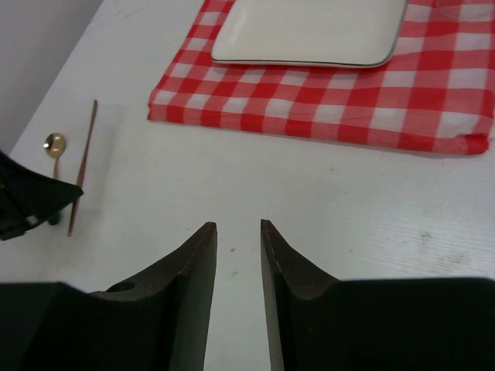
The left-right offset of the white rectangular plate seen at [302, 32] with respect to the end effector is 84 millimeters right.
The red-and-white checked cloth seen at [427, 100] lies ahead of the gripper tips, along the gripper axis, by 190 millimeters.
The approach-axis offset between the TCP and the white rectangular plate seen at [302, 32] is 376 millimeters.
